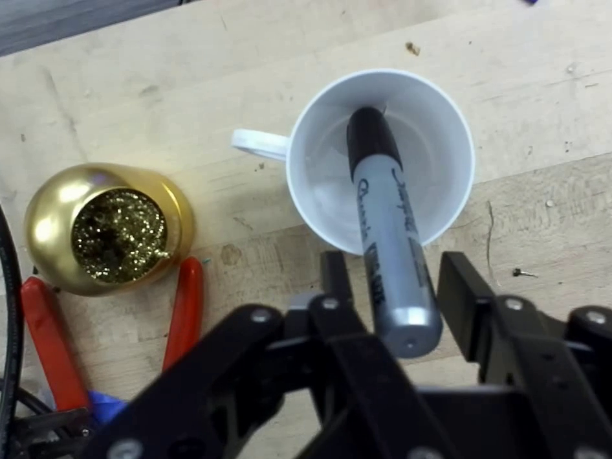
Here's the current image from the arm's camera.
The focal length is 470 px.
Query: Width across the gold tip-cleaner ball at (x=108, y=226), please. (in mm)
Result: 82 mm
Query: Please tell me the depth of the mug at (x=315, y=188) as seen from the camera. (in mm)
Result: 204 mm
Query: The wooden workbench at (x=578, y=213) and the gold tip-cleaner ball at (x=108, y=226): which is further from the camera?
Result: The wooden workbench
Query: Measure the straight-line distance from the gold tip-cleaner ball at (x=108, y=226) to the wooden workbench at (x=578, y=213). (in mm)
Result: 242 mm
